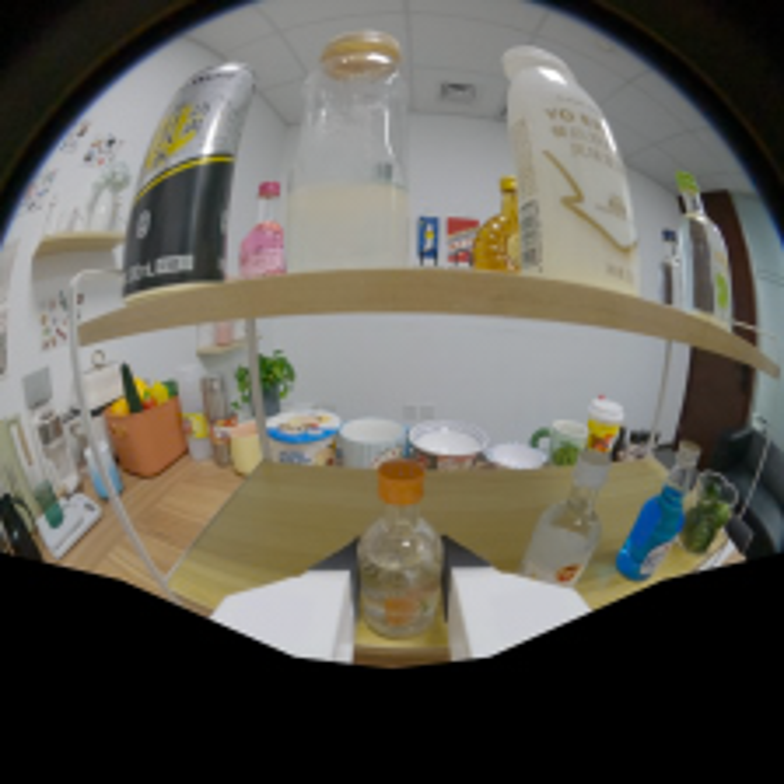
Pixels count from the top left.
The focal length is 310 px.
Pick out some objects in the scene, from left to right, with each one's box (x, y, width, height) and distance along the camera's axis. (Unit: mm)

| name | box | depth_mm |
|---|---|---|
| orange basket | [105, 399, 81, 77] | 474 |
| green potted plant | [231, 350, 67, 66] | 1272 |
| pink bottle | [238, 182, 49, 98] | 189 |
| white mug | [340, 416, 66, 53] | 507 |
| glass bottle with gold cap | [472, 175, 50, 98] | 181 |
| clear glass bottle | [518, 452, 91, 136] | 117 |

